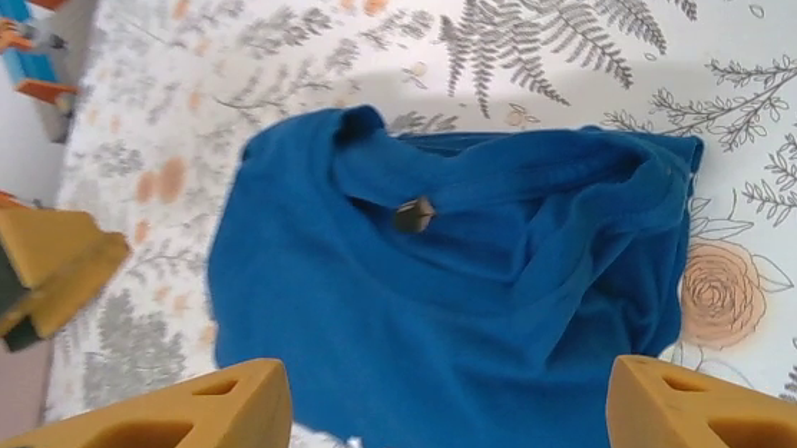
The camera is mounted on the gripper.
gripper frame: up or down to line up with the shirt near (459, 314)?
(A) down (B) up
(A) down
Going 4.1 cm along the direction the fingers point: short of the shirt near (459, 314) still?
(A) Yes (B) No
(A) Yes
